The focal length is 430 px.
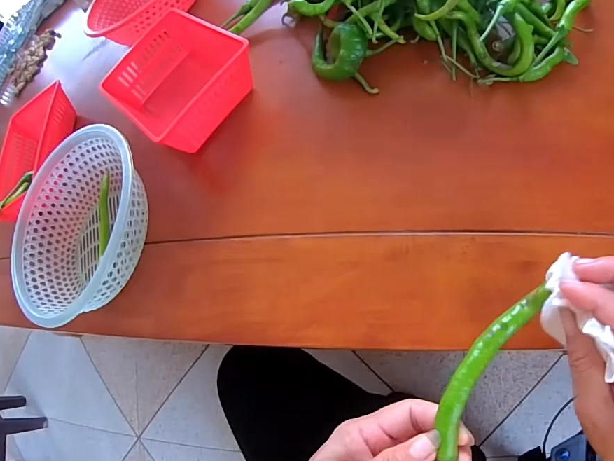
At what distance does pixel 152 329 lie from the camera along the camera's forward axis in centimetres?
36.8

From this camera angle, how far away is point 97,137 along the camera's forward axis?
1.281 ft

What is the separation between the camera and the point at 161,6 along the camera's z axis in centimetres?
44.8

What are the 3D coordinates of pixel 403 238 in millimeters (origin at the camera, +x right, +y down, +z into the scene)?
(71, 6, 314)

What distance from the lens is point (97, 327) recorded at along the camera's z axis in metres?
0.389

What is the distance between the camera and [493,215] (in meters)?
0.299

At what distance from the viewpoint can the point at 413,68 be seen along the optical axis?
0.360m

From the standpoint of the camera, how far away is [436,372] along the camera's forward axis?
769mm

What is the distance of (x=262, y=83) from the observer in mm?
411

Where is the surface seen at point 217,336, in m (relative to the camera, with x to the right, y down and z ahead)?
(-0.076, 0.083, 0.342)

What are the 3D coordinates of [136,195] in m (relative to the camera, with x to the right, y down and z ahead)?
(-0.153, -0.034, 0.361)

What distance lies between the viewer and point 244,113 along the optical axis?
1.335 feet
